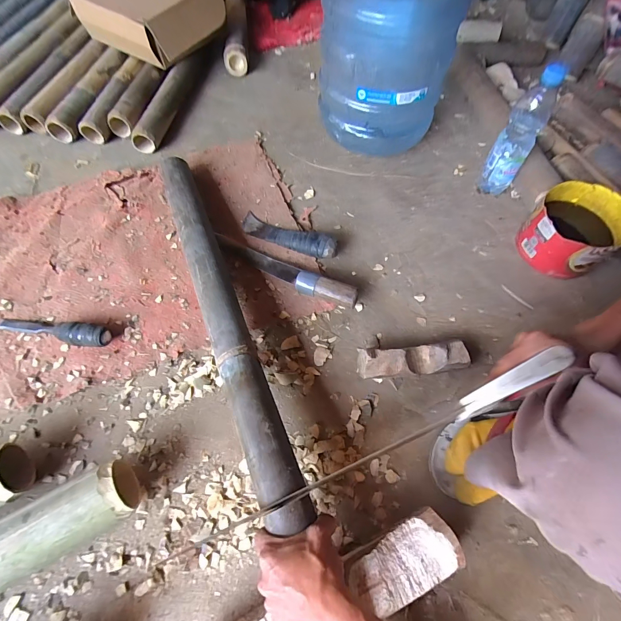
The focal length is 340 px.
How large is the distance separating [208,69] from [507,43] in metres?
0.784

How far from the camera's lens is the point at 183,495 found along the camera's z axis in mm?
458

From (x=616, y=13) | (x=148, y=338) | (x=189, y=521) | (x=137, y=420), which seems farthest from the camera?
(x=616, y=13)

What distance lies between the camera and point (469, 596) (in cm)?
41.9

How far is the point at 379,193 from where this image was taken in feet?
2.363

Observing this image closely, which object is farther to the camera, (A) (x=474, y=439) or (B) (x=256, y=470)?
(A) (x=474, y=439)

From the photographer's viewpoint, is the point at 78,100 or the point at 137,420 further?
the point at 78,100

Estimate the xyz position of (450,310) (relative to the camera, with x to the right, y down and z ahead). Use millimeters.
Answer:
(246, -1, 598)

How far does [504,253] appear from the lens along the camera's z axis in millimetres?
650

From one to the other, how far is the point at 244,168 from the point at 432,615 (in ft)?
2.633

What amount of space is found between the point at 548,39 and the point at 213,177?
934 millimetres

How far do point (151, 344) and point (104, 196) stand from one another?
355mm

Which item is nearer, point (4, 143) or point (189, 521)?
point (189, 521)

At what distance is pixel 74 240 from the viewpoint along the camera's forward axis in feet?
2.089

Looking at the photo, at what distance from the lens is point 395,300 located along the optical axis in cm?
60.8

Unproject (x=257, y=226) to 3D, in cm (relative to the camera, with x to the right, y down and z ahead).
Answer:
(-10.2, -16.3, 65.7)

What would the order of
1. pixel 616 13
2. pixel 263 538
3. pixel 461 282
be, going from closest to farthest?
pixel 263 538
pixel 461 282
pixel 616 13

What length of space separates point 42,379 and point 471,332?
688 mm

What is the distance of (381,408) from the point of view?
52.0 centimetres

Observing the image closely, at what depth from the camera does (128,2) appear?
989 millimetres

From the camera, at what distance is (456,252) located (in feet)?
2.134

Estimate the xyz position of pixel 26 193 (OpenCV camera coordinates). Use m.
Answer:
(-0.582, -0.240, 0.696)

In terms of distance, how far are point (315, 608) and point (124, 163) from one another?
2.783 feet
